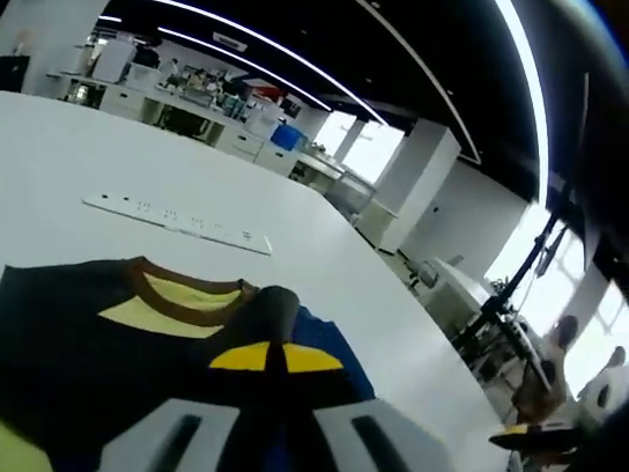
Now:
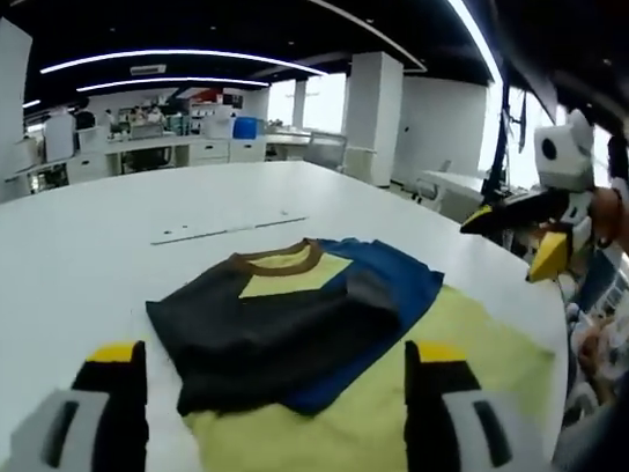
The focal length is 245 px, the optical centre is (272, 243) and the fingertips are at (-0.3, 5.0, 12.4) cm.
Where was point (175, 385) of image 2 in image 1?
out of view
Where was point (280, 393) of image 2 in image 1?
[49, 449]
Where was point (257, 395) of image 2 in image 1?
[24, 431]
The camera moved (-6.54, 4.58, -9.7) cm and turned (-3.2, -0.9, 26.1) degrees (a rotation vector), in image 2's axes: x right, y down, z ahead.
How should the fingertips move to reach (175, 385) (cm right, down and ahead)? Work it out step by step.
Same point in image 1: out of view, so can't triangulate
Depth ≈ 15.9 cm
Right of the camera ≈ -7.7 cm
Down from the camera ≈ 11.3 cm
From the fingertips = (right, down, depth) - fingertips = (-7.7, 11.3, 15.9) - (-0.3, 5.0, 12.4) = (-7.4, 6.3, 3.5) cm
Between the fingers? no
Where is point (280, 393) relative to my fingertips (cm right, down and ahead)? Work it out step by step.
Same point in image 1: (49, 449)
Lens distortion: too large to triangulate
Depth ≈ 15.7 cm
Right of the camera ≈ 0.6 cm
Down from the camera ≈ 11.2 cm
From the fingertips = (right, down, depth) - fingertips = (0.6, 11.2, 15.7) - (-0.3, 5.0, 12.4) = (0.9, 6.2, 3.3) cm
Between the fingers? no
